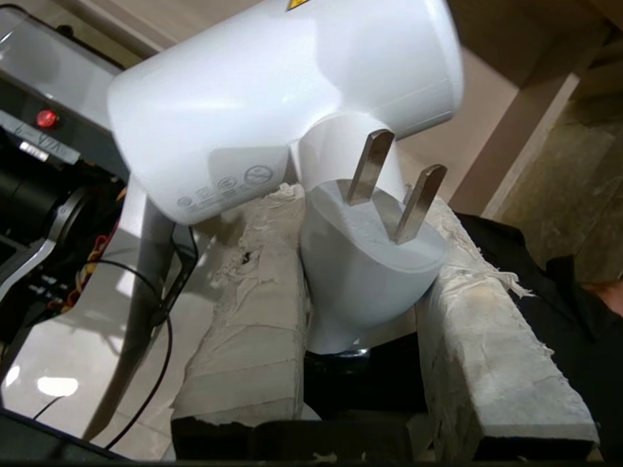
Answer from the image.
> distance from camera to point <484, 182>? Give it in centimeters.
~74.3 cm
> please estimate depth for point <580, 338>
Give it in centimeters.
~37.3 cm
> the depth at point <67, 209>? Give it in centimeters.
~72.7 cm
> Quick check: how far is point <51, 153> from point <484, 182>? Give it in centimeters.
~66.3 cm
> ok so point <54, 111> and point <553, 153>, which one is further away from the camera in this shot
point <553, 153>
